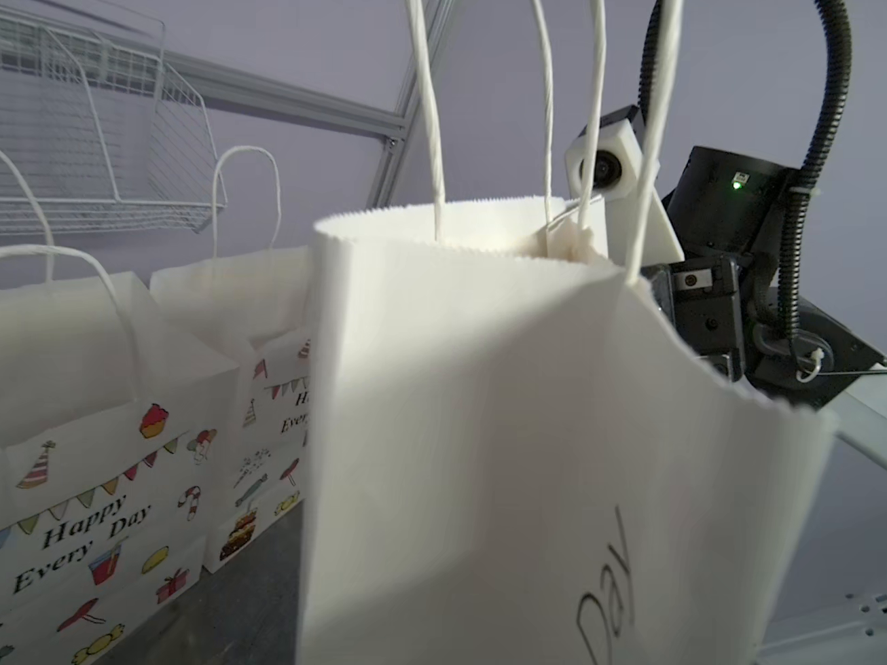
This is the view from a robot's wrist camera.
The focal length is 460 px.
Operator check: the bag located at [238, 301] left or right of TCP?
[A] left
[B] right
A
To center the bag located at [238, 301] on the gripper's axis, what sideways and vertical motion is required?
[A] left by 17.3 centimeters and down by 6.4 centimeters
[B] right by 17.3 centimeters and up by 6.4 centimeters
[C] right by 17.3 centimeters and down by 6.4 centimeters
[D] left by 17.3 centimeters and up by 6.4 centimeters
A
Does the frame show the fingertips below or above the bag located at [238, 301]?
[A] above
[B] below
B
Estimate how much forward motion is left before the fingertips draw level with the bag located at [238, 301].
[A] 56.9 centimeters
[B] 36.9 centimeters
B
